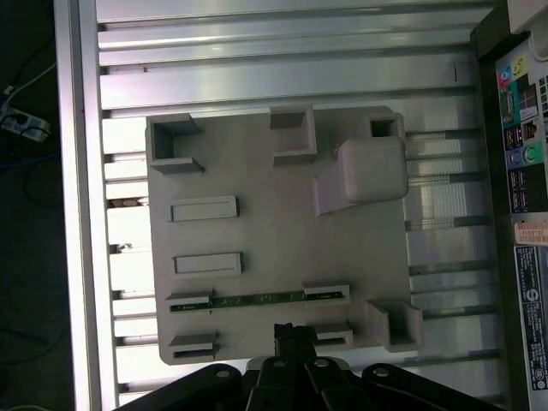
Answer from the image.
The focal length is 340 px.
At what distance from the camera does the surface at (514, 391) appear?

28.1cm

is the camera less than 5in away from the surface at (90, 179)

no

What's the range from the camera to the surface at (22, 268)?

108.9cm

